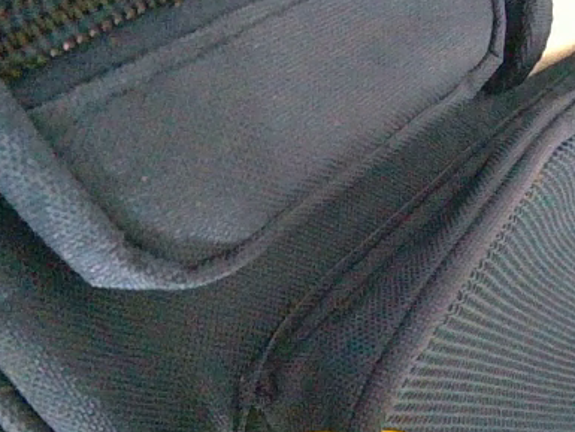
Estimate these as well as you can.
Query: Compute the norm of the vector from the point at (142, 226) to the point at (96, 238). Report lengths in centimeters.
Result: Approximately 0.7 centimeters.
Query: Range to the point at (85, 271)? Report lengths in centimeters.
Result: I'd say 7.9 centimeters.
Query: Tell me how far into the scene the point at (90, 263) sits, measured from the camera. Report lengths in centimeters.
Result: Roughly 7.8 centimeters.
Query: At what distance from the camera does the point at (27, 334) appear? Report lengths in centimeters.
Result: Around 8.0 centimeters.
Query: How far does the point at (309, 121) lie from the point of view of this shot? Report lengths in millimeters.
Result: Its depth is about 99 millimeters.
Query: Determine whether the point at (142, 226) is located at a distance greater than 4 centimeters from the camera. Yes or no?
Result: yes
